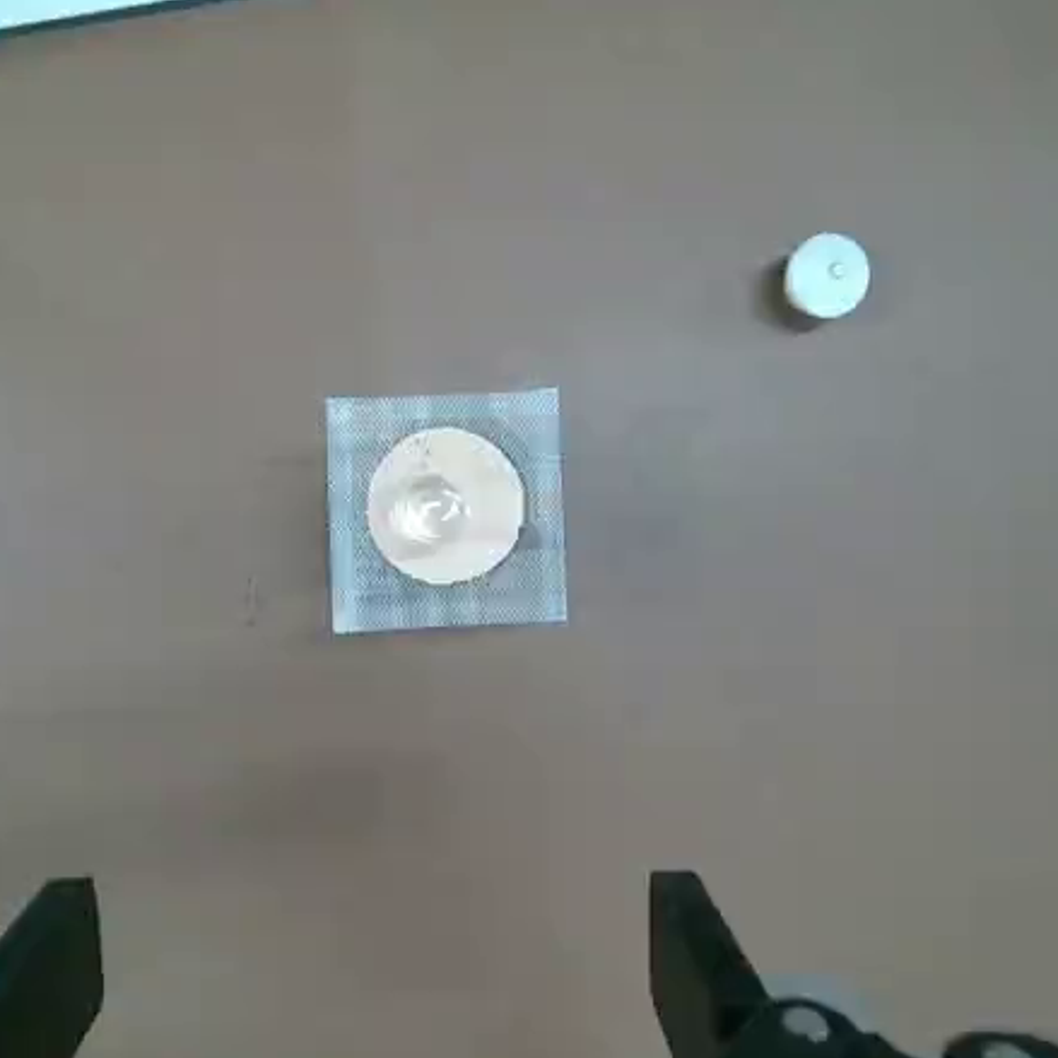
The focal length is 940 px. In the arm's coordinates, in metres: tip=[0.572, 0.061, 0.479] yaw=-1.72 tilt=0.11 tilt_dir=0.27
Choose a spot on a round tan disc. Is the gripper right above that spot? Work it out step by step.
Round tan disc: at (444, 495)
Where the gripper would land: (456, 624)
Gap right in the image ≈ -0.002 m
Gap up in the image ≈ 0.081 m
Image right, in the arm's axes = (cos(yaw), sin(yaw)) = (cos(-1.72), sin(-1.72)) = (-0.149, -0.989)
Image up, in the arm's axes = (-sin(yaw), cos(yaw)) = (0.989, -0.149)
Move = gap right × image right + gap up × image up = -0.002 × (-0.149, -0.989) + 0.081 × (0.989, -0.149) = (0.080, -0.010) m
New position = tip + move = (0.572, 0.061) + (0.080, -0.010) = (0.652, 0.051) m
Distance to move = √(0.080² + (-0.010)²) = 0.081 m
Lined up (within 0.02 m)? 0.081 ≥ 0.02, so no
